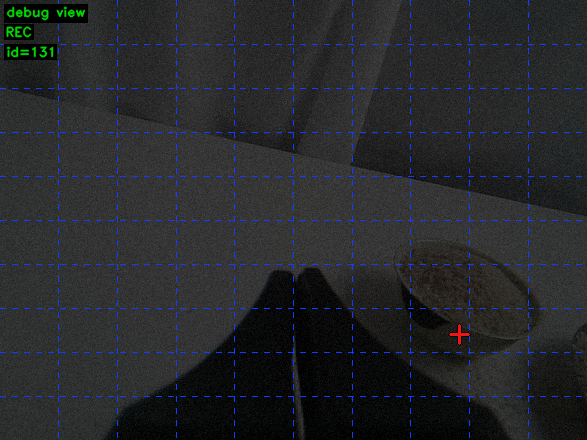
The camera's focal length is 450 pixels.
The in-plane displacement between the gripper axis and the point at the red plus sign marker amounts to 0.124 m right and 0.142 m down.
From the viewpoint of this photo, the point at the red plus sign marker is 0.341 m away.
